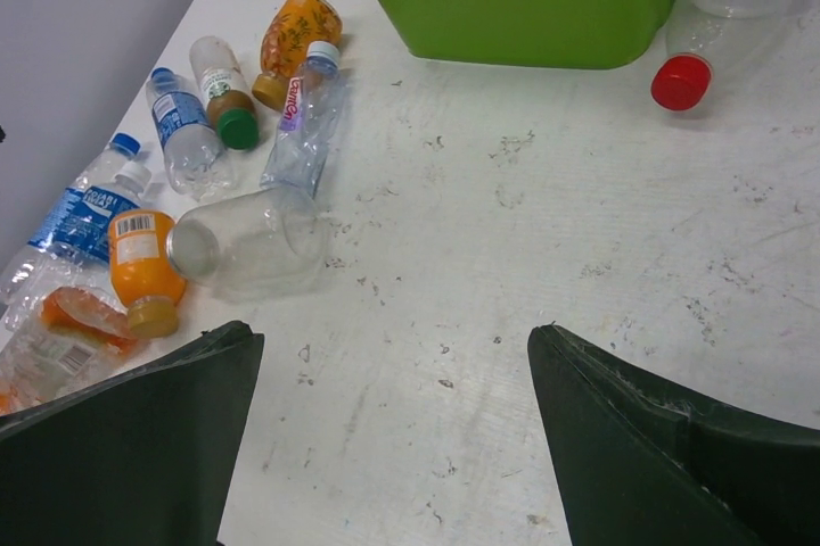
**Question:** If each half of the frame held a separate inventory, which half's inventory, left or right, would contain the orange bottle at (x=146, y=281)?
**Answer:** Left.

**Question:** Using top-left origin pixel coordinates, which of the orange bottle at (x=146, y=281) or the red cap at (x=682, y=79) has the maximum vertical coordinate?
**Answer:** The orange bottle.

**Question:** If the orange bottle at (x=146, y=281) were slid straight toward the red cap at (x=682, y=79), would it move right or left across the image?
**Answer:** Right.

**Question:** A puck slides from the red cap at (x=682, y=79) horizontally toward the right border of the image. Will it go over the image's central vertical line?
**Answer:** No.

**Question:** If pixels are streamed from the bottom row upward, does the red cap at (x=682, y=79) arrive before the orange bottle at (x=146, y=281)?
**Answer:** No.

